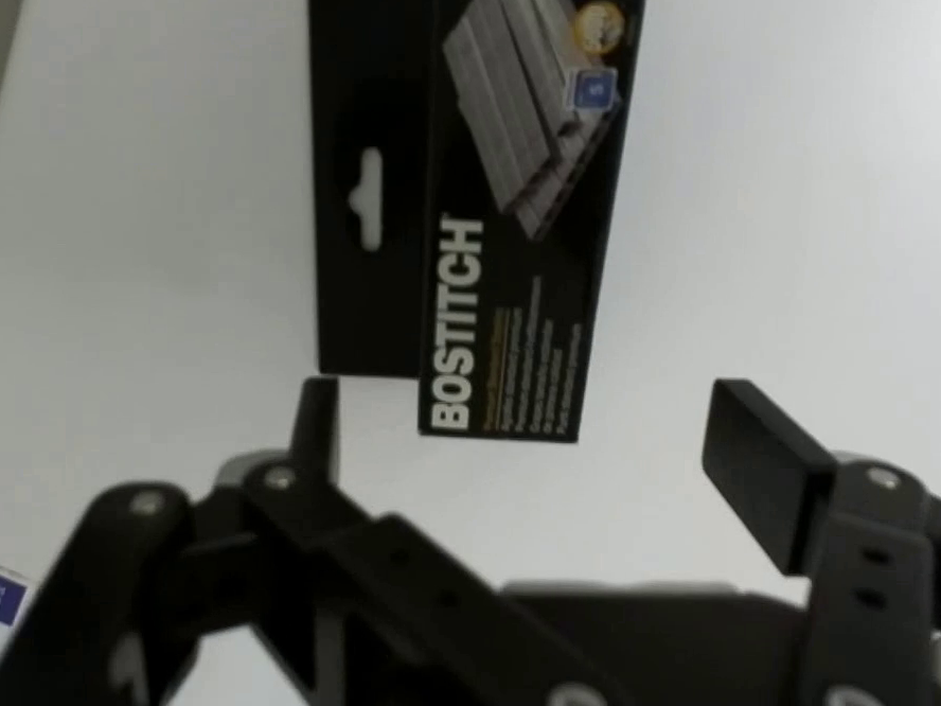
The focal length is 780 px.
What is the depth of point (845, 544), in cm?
9.6
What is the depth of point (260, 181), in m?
0.211
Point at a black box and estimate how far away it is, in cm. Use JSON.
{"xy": [533, 36], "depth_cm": 15.6}
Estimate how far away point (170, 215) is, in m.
0.219
